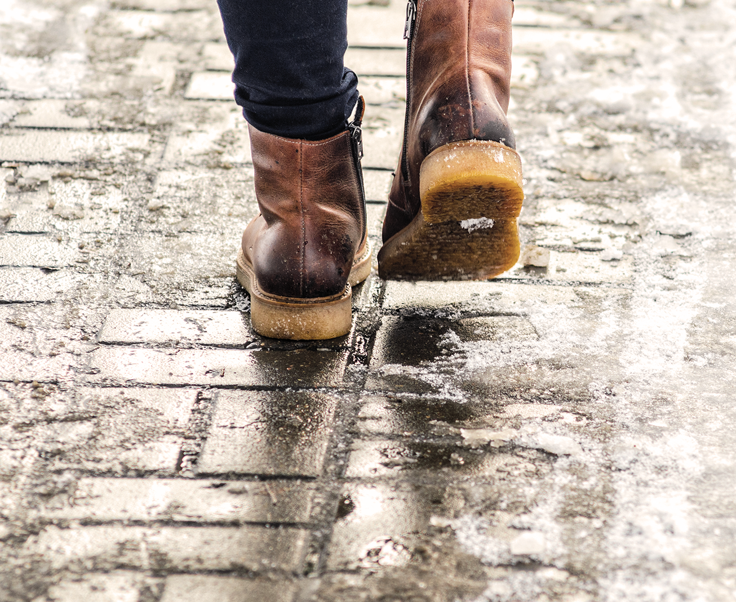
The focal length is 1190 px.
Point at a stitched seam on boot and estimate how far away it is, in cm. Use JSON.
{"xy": [302, 216], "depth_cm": 93.2}
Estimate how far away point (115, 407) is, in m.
0.889
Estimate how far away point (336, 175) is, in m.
0.942
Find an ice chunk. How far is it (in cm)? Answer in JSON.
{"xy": [487, 436], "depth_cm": 87.0}
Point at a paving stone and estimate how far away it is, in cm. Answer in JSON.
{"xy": [171, 548], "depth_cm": 77.7}
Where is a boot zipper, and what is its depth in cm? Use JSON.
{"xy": [358, 158], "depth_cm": 95.7}
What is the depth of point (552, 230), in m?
1.139
